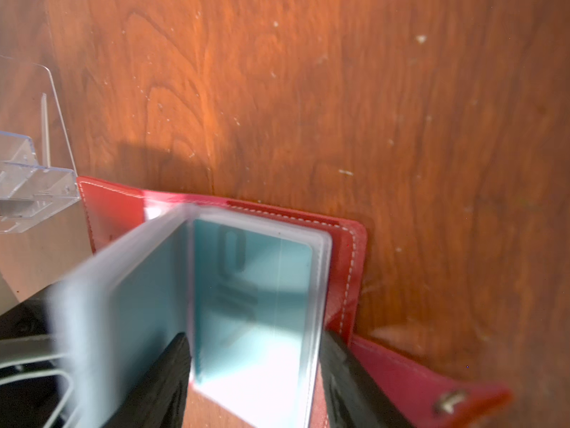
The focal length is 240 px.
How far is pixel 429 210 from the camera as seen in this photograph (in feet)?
0.263

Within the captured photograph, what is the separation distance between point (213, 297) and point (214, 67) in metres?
0.097

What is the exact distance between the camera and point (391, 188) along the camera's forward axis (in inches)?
3.28

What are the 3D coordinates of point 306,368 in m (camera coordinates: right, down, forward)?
(0.008, 0.059, 0.102)

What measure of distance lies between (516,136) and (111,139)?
195mm

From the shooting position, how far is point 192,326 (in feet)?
0.366

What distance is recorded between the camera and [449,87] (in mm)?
73

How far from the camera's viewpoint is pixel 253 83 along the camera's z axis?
97 mm

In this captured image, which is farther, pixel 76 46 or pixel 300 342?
pixel 76 46

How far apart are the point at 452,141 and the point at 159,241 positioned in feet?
0.313

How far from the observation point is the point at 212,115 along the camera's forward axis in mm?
109

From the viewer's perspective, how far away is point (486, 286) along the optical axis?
3.07 inches

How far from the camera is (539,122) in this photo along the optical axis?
0.067 meters

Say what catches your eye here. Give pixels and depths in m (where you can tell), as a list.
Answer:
- light blue credit card [252, 289]: 0.101 m
- clear acrylic tiered stand [1, 167]

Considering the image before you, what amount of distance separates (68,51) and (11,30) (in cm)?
11.7

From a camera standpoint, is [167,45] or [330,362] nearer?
[330,362]

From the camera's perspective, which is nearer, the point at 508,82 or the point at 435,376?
the point at 508,82

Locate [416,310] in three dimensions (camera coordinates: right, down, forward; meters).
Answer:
(0.043, 0.030, 0.087)
